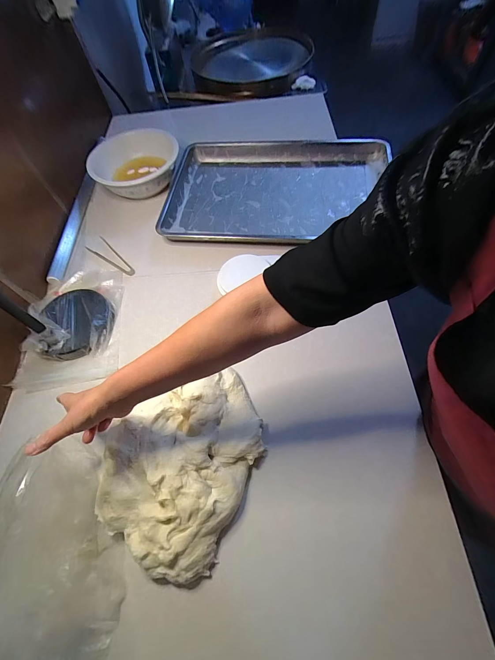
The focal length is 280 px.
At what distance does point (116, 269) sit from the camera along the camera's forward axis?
0.733m

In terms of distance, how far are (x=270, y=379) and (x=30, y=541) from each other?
0.429m

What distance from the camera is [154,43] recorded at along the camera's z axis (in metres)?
1.118

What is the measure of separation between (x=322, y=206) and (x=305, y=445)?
2.072 ft

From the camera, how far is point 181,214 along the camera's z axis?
813mm

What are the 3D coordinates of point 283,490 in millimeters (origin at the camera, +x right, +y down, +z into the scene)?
(60, 270, 475)

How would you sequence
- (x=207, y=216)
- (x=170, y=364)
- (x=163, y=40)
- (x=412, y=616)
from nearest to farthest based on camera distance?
(x=170, y=364)
(x=412, y=616)
(x=207, y=216)
(x=163, y=40)

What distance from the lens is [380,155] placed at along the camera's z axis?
850 millimetres

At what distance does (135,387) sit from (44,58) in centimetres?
109.7

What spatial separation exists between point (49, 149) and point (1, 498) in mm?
1152

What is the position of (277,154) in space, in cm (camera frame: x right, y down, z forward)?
(9.5, -55.5, 89.3)

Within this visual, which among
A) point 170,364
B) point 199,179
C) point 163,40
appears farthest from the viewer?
point 163,40

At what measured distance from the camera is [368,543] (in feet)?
1.456

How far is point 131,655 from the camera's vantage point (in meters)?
0.398

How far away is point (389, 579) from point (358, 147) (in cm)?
101.9

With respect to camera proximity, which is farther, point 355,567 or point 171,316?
point 171,316

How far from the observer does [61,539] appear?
0.424 metres

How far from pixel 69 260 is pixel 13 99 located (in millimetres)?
552

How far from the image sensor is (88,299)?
657 mm

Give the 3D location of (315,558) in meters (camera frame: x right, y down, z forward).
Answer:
(0.107, 0.360, 0.446)

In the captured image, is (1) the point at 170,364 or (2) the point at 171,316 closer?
(1) the point at 170,364

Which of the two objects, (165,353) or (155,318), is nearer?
(165,353)

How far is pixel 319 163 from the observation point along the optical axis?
0.877m
